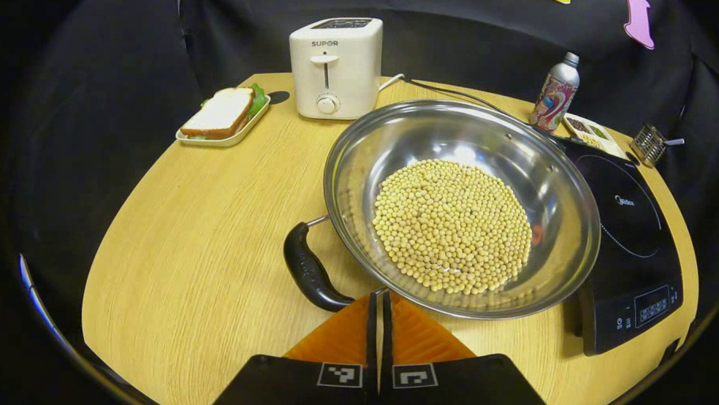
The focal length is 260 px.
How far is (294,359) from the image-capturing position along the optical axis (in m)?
0.074

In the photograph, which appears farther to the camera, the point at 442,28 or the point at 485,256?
the point at 442,28

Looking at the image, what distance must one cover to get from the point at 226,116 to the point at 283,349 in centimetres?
34.5

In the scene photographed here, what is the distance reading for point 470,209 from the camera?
24.4 centimetres

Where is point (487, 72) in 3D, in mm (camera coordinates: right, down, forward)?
(319, -379, 509)

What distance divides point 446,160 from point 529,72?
515 mm

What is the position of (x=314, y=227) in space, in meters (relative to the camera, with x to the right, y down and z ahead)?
(-0.045, 0.028, 0.248)

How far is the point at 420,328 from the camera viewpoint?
0.342ft

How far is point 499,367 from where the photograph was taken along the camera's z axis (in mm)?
59

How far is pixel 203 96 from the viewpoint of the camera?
1.913ft

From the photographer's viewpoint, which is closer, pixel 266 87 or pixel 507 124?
pixel 507 124

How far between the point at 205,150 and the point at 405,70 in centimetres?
50.0

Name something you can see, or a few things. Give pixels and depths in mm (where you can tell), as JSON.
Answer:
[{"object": "can", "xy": [556, 92], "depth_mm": 293}, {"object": "white toaster", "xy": [336, 66], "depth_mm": 286}, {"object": "wide steel pot", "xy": [357, 163], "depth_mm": 242}, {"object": "tray", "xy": [235, 139], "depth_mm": 322}, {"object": "divided dish", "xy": [589, 131], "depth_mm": 352}, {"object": "black induction cooktop", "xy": [626, 219]}]

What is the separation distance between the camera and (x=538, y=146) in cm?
22.6

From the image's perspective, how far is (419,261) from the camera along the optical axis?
0.702ft

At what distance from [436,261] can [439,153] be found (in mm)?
147

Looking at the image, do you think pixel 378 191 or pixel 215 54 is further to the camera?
pixel 215 54

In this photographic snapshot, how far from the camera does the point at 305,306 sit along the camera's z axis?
196mm
